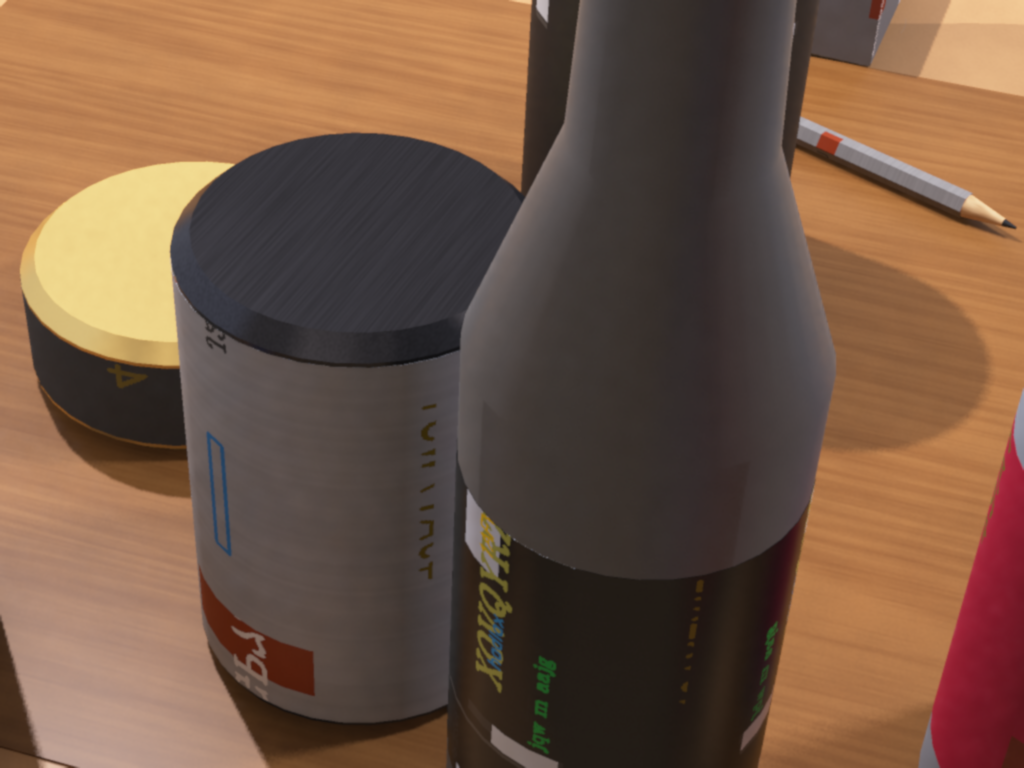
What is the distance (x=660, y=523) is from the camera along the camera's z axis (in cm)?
29.4

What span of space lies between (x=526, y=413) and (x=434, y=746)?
0.492 feet

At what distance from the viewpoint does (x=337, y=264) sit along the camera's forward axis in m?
0.368

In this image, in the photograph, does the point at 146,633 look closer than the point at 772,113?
No

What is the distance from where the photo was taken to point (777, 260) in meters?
0.283

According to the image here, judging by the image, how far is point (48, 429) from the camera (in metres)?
0.492

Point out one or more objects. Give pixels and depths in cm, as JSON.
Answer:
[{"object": "can", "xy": [331, 412], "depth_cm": 36.0}]

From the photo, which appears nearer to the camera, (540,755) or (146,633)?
(540,755)

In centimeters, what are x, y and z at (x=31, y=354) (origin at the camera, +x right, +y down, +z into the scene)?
(-12.7, -0.8, 51.4)

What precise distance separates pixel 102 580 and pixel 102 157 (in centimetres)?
17.7

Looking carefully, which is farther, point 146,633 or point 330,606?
point 146,633

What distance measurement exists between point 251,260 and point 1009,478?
14.7 cm

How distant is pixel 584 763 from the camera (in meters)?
0.332

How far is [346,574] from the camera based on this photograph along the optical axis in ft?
1.275

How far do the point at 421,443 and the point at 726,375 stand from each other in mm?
99

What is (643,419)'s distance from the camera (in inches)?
11.20

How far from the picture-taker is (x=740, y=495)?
29.5 centimetres

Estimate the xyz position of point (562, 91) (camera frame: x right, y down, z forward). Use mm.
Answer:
(13, -75, 495)
